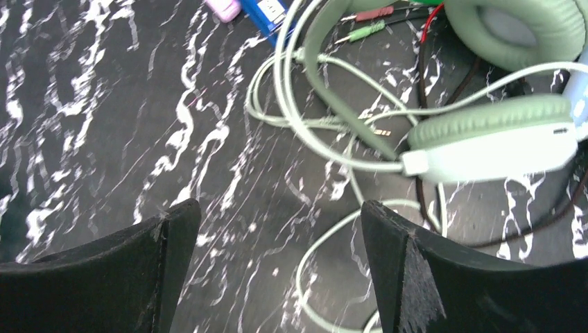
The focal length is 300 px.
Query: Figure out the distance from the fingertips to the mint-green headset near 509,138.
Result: 0.141 m
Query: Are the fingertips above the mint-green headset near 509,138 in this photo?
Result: no
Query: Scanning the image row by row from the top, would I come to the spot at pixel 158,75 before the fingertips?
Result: yes
